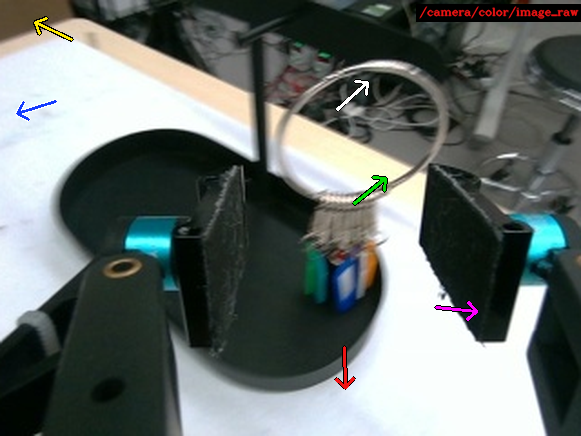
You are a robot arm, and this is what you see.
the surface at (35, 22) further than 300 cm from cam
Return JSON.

{"result": false}

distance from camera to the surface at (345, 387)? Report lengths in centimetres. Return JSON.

{"result_cm": 26}

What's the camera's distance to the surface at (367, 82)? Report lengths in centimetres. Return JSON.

{"result_cm": 157}

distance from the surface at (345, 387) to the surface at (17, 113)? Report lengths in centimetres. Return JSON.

{"result_cm": 47}

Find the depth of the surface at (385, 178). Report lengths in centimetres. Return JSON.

{"result_cm": 41}

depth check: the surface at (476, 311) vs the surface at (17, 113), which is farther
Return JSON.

{"result": "surface at (17, 113)"}

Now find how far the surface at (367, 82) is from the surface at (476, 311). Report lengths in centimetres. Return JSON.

{"result_cm": 161}

